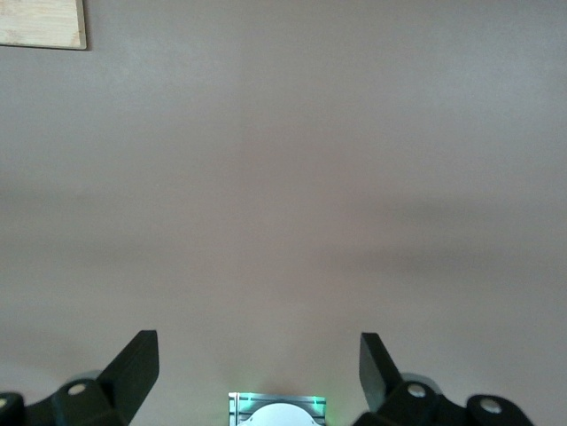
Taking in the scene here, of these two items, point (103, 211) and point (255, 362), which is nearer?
point (103, 211)

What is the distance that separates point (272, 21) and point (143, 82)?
21.5 centimetres

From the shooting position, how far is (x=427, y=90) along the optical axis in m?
0.517

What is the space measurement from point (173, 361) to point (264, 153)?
1.441 ft

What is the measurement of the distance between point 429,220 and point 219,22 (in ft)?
1.482

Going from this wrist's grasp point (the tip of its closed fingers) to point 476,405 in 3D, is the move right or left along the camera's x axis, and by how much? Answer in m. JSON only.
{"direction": "right", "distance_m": 0.065}

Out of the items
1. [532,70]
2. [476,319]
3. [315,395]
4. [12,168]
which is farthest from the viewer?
[315,395]

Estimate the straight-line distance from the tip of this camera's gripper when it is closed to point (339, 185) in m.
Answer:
0.423

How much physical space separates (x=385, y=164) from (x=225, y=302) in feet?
1.209

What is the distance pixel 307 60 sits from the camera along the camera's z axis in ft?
1.674

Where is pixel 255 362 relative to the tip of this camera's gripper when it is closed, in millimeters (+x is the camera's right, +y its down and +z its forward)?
(-47, 225, 495)

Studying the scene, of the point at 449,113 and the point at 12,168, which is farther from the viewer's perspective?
the point at 12,168

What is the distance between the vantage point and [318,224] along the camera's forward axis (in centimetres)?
57.9

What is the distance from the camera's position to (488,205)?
564mm

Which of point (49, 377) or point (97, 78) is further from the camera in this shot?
point (49, 377)

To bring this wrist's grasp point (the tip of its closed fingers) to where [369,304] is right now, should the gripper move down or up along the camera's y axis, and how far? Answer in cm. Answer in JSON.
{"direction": "down", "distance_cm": 10.3}

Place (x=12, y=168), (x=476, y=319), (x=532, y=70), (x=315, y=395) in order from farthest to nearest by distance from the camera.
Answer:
(x=315, y=395) → (x=476, y=319) → (x=12, y=168) → (x=532, y=70)

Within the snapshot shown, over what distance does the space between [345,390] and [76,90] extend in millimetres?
712

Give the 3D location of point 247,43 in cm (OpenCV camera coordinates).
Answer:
(-5.7, -25.2, 50.6)

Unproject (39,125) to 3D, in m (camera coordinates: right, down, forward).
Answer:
(-0.396, -0.142, 0.545)

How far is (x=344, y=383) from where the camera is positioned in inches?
26.26

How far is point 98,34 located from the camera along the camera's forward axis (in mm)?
507

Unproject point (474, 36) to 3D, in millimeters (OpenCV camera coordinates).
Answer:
(276, -259, 496)

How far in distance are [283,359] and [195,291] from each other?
0.215 m

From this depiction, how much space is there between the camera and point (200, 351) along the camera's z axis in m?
0.655

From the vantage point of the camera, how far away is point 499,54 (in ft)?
1.647

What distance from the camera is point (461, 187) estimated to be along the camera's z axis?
556mm
